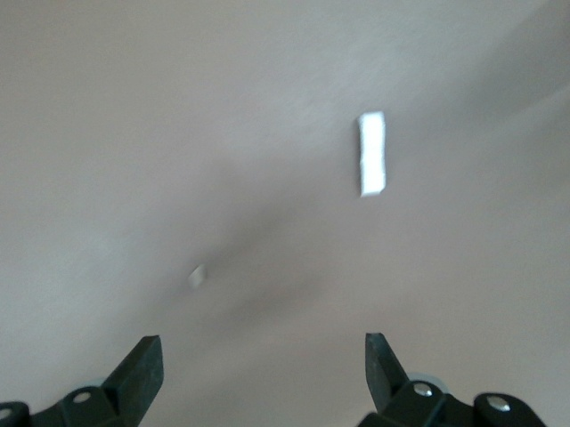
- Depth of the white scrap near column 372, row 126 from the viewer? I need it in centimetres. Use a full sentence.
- Relative to the camera, the white scrap near column 372, row 126 sits at a depth of 32.3 cm.
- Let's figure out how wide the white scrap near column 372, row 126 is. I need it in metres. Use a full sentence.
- A gripper closing on the white scrap near column 372, row 126 needs an opening of about 0.023 m.
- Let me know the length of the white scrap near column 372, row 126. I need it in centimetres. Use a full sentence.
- The overall length of the white scrap near column 372, row 126 works out to 7.8 cm.
